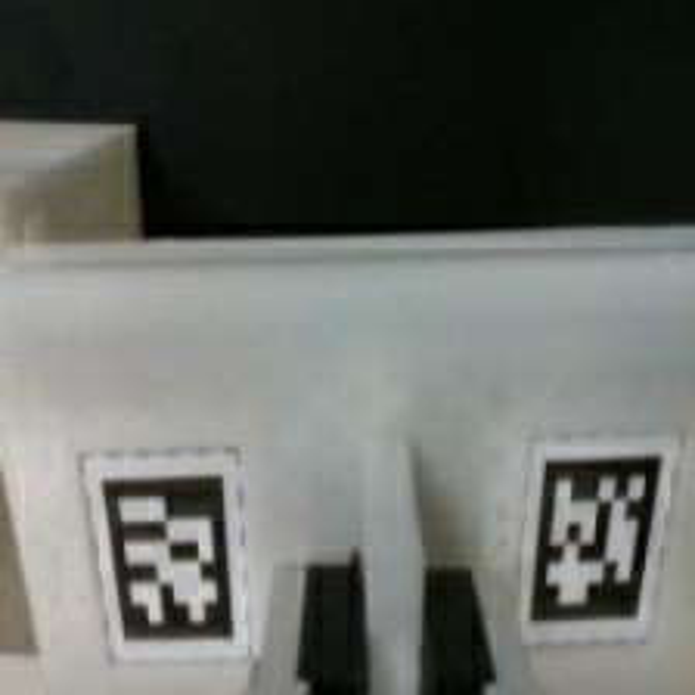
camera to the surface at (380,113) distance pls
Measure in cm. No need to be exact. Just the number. 13
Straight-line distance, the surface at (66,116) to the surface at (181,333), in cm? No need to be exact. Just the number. 6
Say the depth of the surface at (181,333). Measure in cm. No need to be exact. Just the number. 10
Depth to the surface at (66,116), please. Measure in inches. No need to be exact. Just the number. 5
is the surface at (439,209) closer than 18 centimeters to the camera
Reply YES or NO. YES
